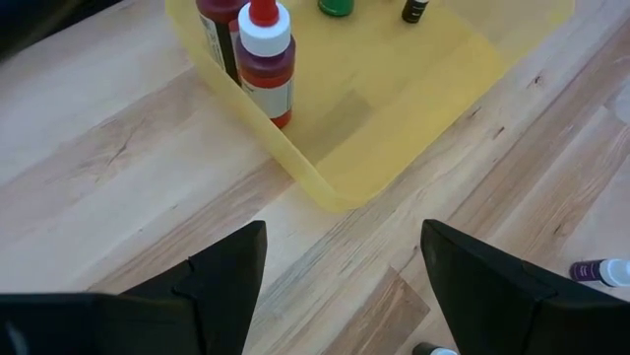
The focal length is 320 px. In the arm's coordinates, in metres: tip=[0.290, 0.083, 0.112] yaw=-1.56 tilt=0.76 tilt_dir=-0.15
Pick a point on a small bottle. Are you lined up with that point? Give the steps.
Small bottle: at (266, 43)
Going straight down, the gripper lands at: (306, 275)
Gap right in the image ≈ -0.034 m
Gap up in the image ≈ 0.100 m
Image right, in the arm's axes = (cos(yaw), sin(yaw)) = (cos(-1.56), sin(-1.56)) = (0.011, -1.000)
Image up, in the arm's axes = (-sin(yaw), cos(yaw)) = (1.000, 0.011)
Move = gap right × image right + gap up × image up = -0.034 × (0.011, -1.000) + 0.100 × (1.000, 0.011) = (0.100, 0.035) m
New position = tip + move = (0.290, 0.083) + (0.100, 0.035) = (0.390, 0.118) m
Length of the move = √(0.100² + 0.035²) = 0.106 m
Lined up (within 0.02 m)? 0.106 ≥ 0.02, so no
